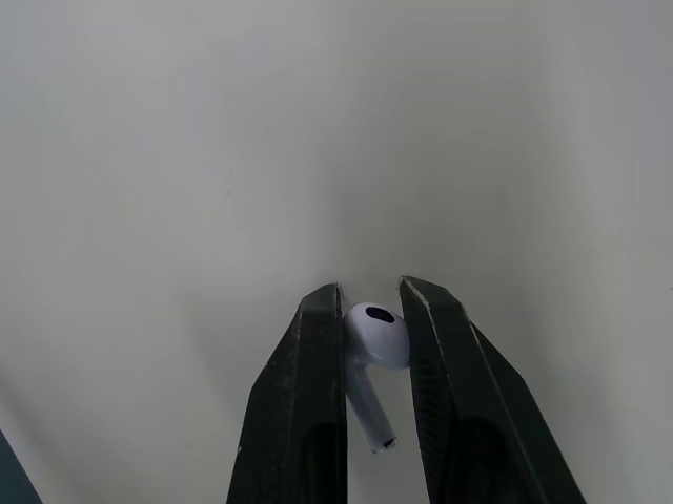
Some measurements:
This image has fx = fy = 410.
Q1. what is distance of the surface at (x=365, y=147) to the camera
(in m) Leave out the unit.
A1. 0.095

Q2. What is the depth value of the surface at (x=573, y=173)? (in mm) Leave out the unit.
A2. 93

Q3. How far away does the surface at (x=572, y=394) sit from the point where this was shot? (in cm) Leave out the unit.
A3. 10.8

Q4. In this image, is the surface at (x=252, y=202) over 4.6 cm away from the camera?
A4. Yes

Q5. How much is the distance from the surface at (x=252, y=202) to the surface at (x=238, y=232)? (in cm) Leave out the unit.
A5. 0.9

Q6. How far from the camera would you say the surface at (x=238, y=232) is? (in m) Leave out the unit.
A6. 0.103

